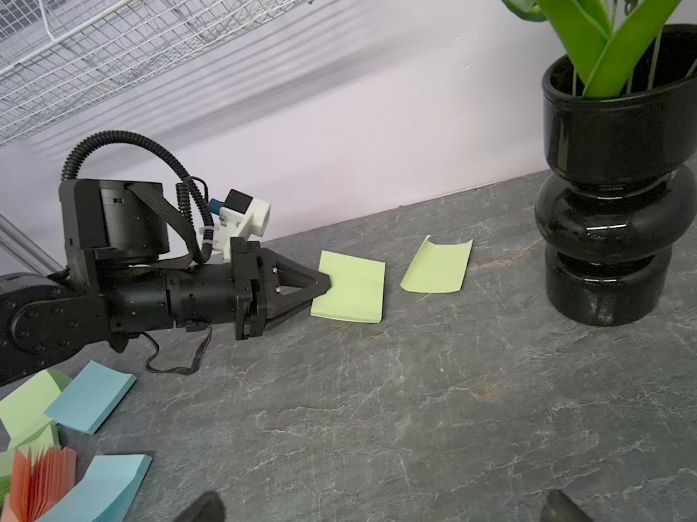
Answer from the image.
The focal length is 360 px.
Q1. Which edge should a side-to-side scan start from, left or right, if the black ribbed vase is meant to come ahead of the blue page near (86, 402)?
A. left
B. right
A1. B

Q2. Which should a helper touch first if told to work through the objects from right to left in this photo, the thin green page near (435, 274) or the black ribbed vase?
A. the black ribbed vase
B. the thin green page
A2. A

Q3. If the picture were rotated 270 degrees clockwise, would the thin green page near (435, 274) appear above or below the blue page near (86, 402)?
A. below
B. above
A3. B

